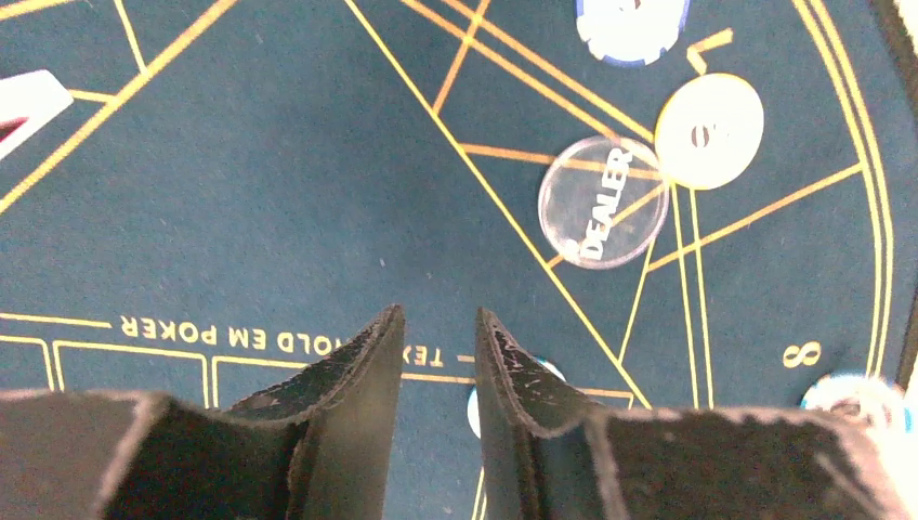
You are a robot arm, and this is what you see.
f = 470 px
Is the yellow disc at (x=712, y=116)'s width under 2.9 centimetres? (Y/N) N
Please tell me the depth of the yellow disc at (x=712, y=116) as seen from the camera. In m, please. Roughly 0.174 metres from the viewpoint.
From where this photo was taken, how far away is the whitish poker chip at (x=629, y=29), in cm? The whitish poker chip at (x=629, y=29) sits about 16.3 centimetres away.
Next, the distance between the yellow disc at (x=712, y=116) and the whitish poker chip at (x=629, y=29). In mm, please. It's about 46 millimetres.
